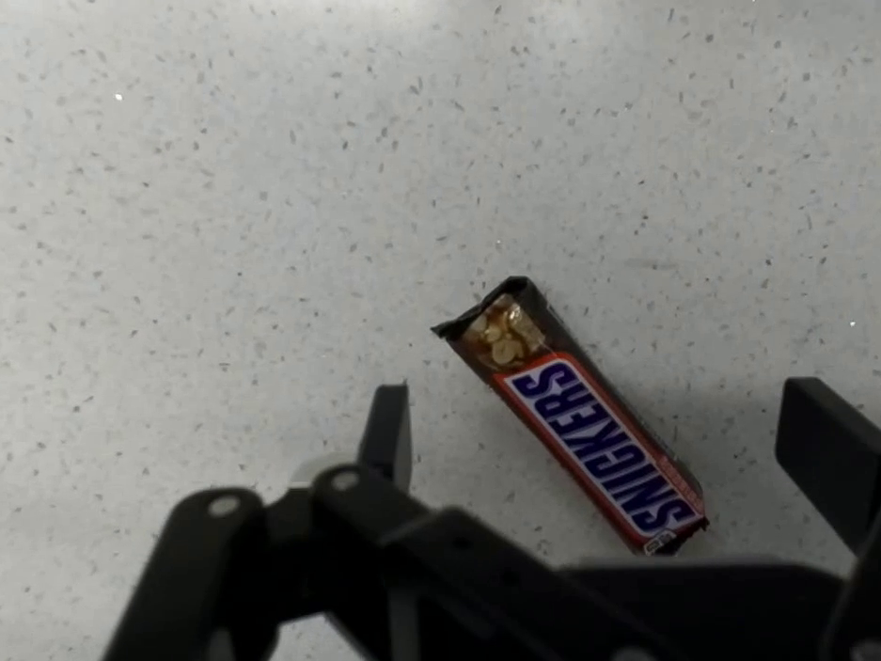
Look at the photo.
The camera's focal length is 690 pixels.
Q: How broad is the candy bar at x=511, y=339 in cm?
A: 2.9 cm
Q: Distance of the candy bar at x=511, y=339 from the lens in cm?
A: 22.1 cm
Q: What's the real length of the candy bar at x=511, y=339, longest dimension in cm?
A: 10.7 cm
